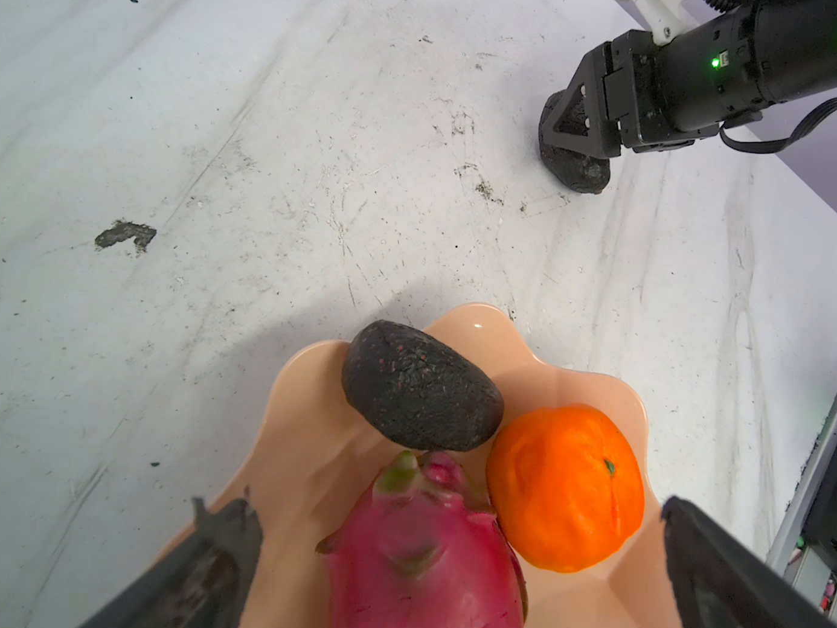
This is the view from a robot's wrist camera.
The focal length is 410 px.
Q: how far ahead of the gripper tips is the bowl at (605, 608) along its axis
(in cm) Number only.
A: 6.4
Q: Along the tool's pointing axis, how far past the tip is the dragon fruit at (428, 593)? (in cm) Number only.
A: 2.7
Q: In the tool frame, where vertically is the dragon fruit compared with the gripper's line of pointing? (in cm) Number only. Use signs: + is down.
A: 7.4
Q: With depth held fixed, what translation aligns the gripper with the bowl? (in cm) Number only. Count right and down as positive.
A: 7.7, 15.5
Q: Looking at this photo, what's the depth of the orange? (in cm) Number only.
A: 17.7
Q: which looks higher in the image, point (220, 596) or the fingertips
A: the fingertips
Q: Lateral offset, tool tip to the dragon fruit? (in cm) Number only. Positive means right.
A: -1.3
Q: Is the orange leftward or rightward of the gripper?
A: right
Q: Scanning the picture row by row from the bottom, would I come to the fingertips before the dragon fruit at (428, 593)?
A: no
